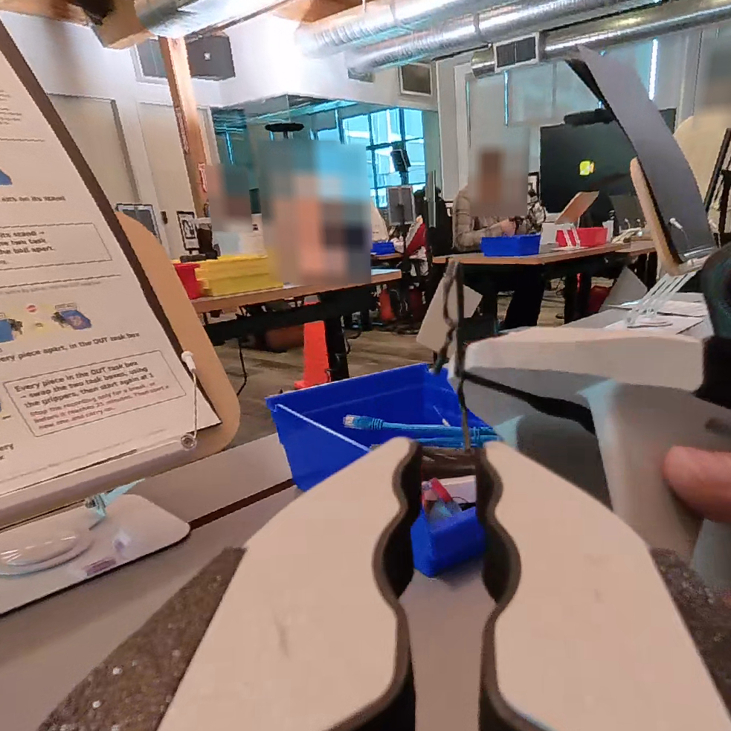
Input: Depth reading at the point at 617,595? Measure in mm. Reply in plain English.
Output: The z-distance from the camera to the point at 617,595 is 75 mm.
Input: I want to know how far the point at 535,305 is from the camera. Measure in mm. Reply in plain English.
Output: The point at 535,305 has a depth from the camera of 4079 mm.
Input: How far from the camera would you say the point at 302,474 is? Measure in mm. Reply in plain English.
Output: The point at 302,474 has a depth from the camera of 644 mm.
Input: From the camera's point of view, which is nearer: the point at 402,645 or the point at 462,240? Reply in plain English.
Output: Between the point at 402,645 and the point at 462,240, the lens is nearest to the point at 402,645.
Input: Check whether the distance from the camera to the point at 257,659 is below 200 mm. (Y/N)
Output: Y
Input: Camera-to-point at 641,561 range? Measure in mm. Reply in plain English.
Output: Looking through the camera, the point at 641,561 is about 82 mm away.
